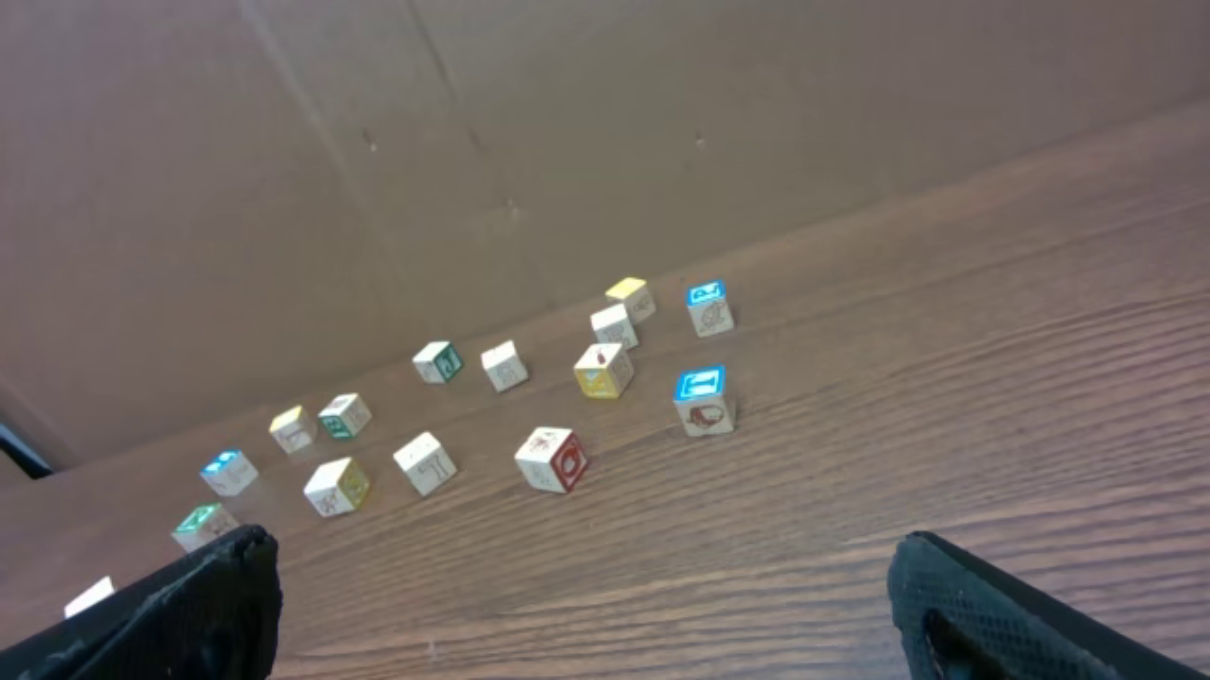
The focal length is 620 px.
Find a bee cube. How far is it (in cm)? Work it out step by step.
Location: (704, 405)
Endpoints: (697, 369), (710, 433)
Size in pixels = sqrt((710 - 697)^2 + (433 - 369)^2) = 65 px
True size ≈ 4.1 cm
Depth = focal length * true size / size in pixels = 620 * 4.1 / 65 = 39.1 cm
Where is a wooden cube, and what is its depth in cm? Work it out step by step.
Location: (553, 459)
Endpoints: (532, 486), (574, 432)
Size in pixels = sqrt((574 - 532)^2 + (486 - 432)^2) = 68 px
True size ≈ 4.5 cm
Depth = focal length * true size / size in pixels = 620 * 4.5 / 68 = 41.0 cm
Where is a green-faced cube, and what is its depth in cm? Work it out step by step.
Location: (346, 414)
Endpoints: (328, 432), (362, 399)
Size in pixels = sqrt((362 - 328)^2 + (432 - 399)^2) = 47 px
True size ≈ 4.3 cm
Depth = focal length * true size / size in pixels = 620 * 4.3 / 47 = 56.7 cm
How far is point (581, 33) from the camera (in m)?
0.526
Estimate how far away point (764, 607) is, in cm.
27.0
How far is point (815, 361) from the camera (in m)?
0.406
